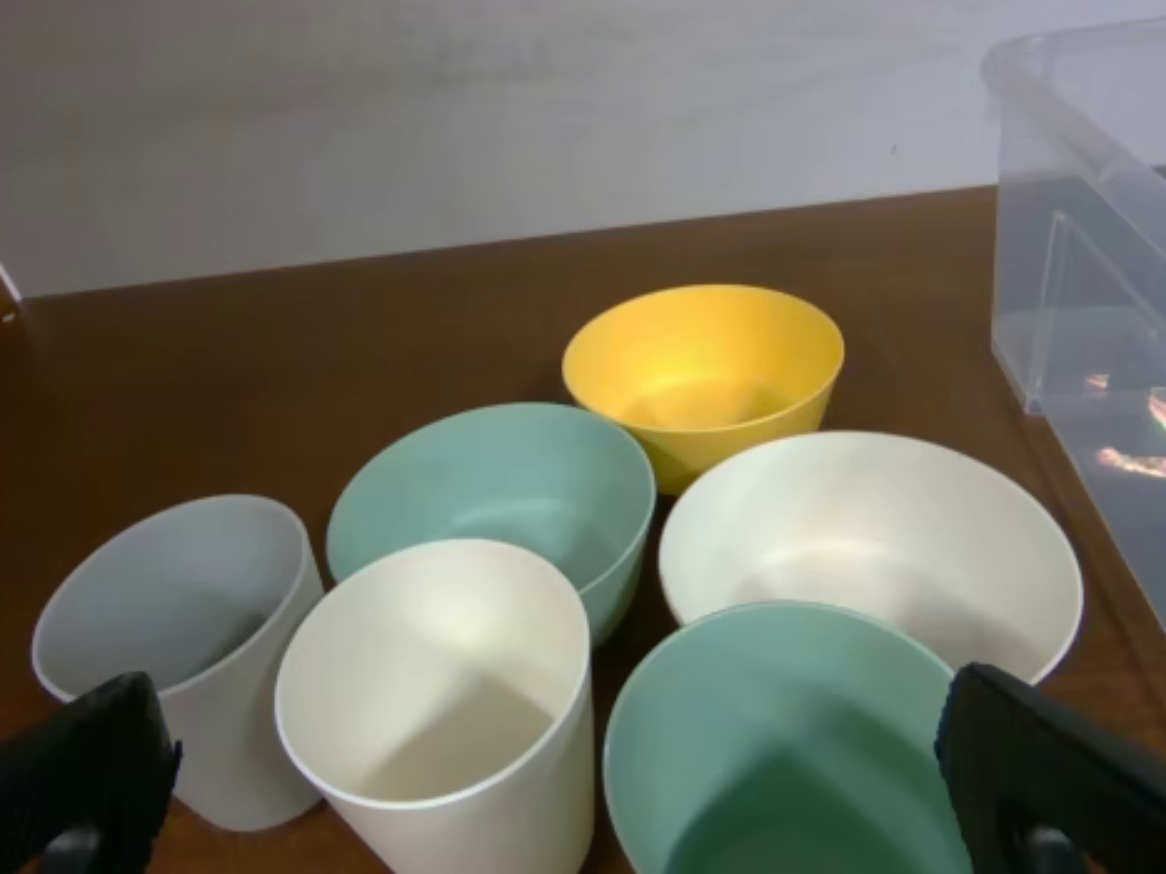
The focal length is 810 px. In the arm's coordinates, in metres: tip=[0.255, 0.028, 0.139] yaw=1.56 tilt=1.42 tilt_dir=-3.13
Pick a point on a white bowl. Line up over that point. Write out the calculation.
White bowl: at (847, 520)
Where the gripper would land: below the picture
Offset right in the picture ≈ 0.085 m
Offset up in the picture ≈ 0.166 m
Picture right, in the arm's axes = (cos(yaw), sin(yaw)) = (cos(1.56), sin(1.56)) = (0.011, 1.000)
Picture up, in the arm's axes = (-sin(yaw), cos(yaw)) = (-1.000, 0.011)
Move = offset right × picture right + offset up × picture up = 0.085 × (0.011, 1.000) + 0.166 × (-1.000, 0.011) = (-0.165, 0.087) m
Target = tip + move = (0.255, 0.028) + (-0.165, 0.087) = (0.090, 0.115) m
Distance to move = √((-0.165)² + 0.087²) = 0.187 m
Already lined up (within 0.02 m)? 0.187 ≥ 0.02, so no
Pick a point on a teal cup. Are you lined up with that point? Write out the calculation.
Teal cup: at (525, 473)
Where the gripper would land: below the picture
Offset right in the picture ≈ -0.036 m
Offset up in the picture ≈ 0.214 m
Picture right, in the arm's axes = (cos(yaw), sin(yaw)) = (cos(1.56), sin(1.56)) = (0.011, 1.000)
Picture up, in the arm's axes = (-sin(yaw), cos(yaw)) = (-1.000, 0.011)
Move = offset right × picture right + offset up × picture up = -0.036 × (0.011, 1.000) + 0.214 × (-1.000, 0.011) = (-0.214, -0.034) m
Target = tip + move = (0.255, 0.028) + (-0.214, -0.034) = (0.041, -0.006) m
Distance to move = √((-0.214)² + (-0.034)²) = 0.217 m
Lined up (within 0.02 m)? 0.217 ≥ 0.02, so no
